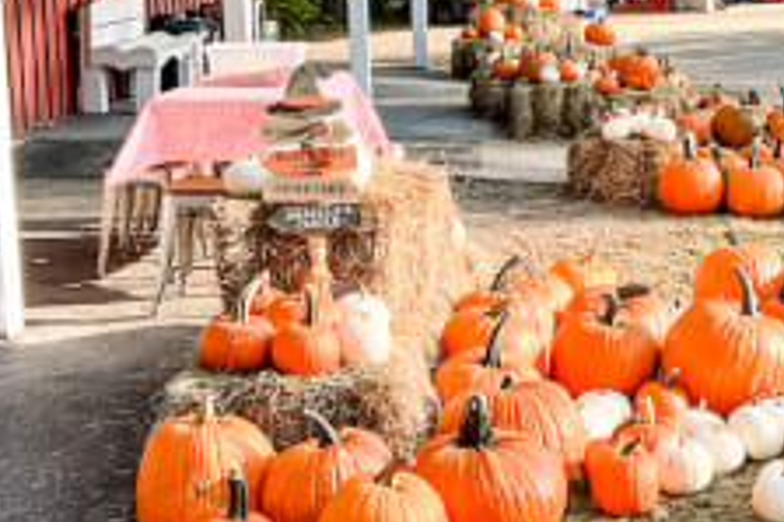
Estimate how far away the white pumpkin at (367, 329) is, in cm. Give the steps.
Edge pixels: (364, 292), (364, 367)
Actual span ≈ 22.1 cm
Apparent span = 367 - 292 = 75 px
Focal length ≈ 1300 px
Depth = focal length × actual span / apparent span = 1300 × 22.1 / 75 = 383.1 cm
